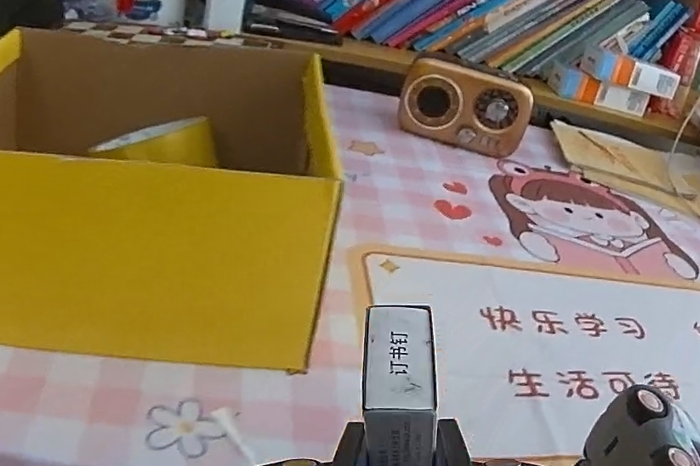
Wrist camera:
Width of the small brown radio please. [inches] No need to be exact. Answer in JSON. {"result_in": 3}
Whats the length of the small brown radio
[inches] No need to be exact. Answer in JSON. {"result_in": 5}
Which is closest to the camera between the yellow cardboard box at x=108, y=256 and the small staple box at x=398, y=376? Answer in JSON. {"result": "small staple box"}
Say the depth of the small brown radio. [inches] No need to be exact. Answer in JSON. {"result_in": 26}
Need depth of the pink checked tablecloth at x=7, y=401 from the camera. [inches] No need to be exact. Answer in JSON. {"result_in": 11}
